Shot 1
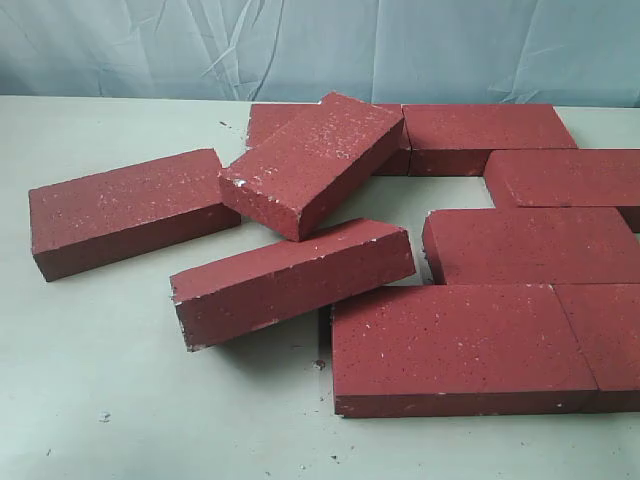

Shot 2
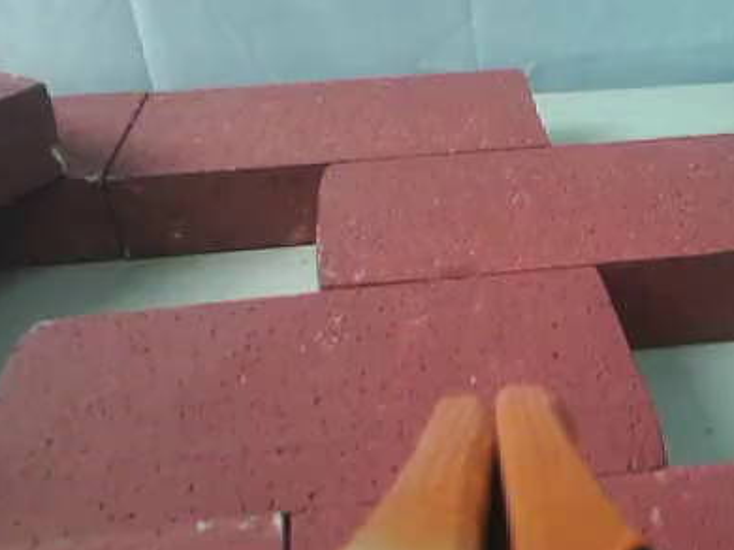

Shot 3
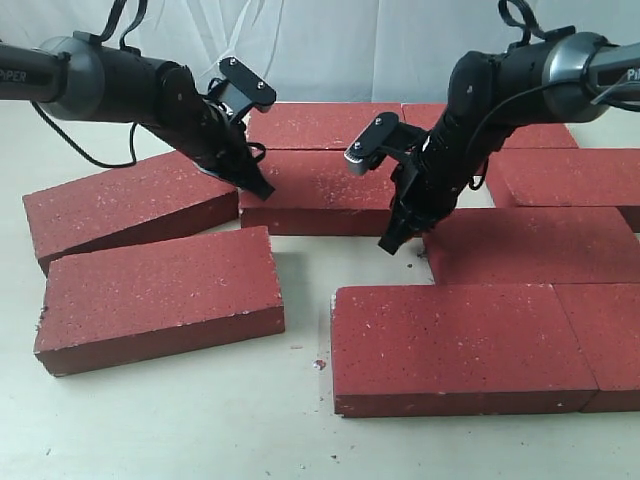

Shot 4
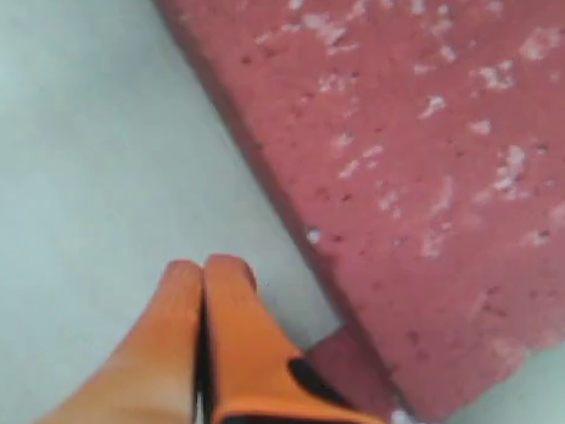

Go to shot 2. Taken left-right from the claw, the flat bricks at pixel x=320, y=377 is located 6.5cm to the left.
